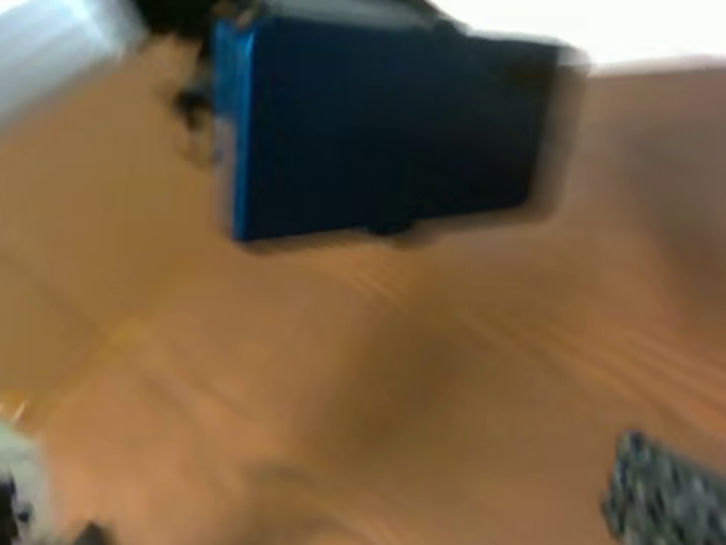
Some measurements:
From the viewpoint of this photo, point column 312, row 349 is 63.9 centimetres away.
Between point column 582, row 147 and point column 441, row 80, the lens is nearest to point column 441, row 80.
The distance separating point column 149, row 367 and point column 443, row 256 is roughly 45.0 centimetres.
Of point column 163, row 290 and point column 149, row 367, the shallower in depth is point column 149, row 367.
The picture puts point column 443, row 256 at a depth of 62.6 centimetres.
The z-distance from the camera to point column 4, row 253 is 87.3 centimetres.
